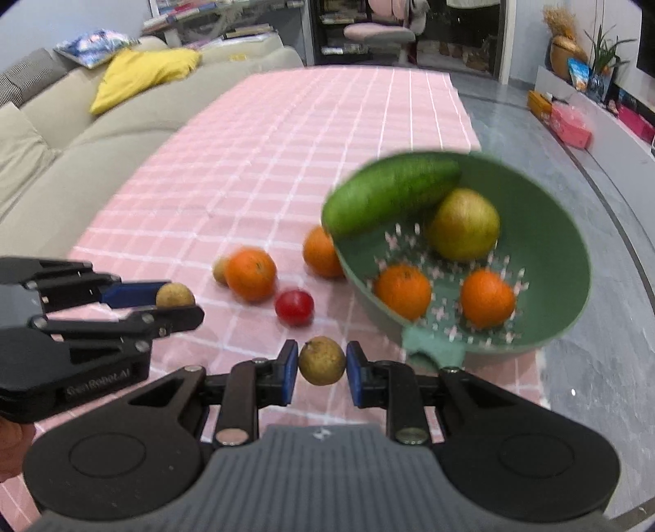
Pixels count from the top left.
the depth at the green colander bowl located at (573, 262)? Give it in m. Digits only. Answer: 0.172
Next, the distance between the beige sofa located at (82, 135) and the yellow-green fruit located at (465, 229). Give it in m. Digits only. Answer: 1.174
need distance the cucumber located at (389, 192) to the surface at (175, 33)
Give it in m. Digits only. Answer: 1.967
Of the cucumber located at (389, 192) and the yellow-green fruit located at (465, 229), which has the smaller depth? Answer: cucumber
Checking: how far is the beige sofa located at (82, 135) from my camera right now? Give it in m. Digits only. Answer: 0.731
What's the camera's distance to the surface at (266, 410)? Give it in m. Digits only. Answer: 0.199
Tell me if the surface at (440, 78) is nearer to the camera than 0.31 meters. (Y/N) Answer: N
